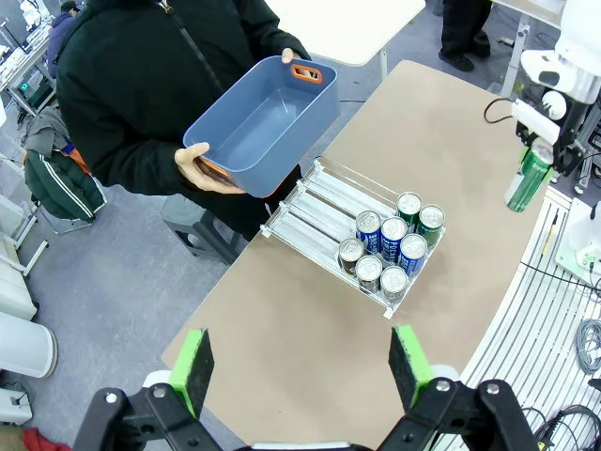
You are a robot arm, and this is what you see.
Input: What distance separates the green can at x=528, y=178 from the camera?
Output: Approximately 48.3 centimeters.
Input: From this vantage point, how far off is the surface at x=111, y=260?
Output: Approximately 203.2 centimeters.
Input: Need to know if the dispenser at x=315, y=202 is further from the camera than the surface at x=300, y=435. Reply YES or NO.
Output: YES.
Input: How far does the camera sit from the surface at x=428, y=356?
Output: Approximately 65.4 centimeters.
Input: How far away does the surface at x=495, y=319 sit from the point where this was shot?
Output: Approximately 76.1 centimeters.
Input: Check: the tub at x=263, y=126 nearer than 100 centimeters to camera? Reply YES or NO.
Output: YES.
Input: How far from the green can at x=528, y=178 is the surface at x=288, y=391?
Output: Approximately 64.2 centimeters.
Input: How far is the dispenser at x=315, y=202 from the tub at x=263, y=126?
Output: Approximately 25.6 centimeters.
